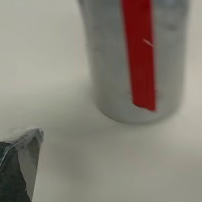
the point at (114,105) depth estimate = 14.8 centimeters.
depth order the point at (18,188) vs the jar at (129,25) - farther = The jar at (129,25).
camera range to the point at (151,93) = 14.0 centimeters.
